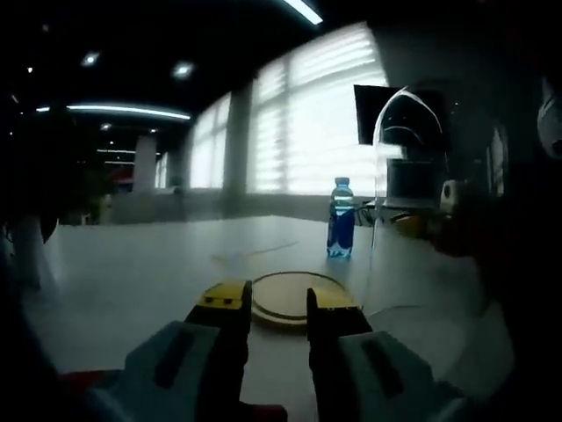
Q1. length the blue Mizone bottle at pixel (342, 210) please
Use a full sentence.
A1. The length of the blue Mizone bottle at pixel (342, 210) is about 0.208m.

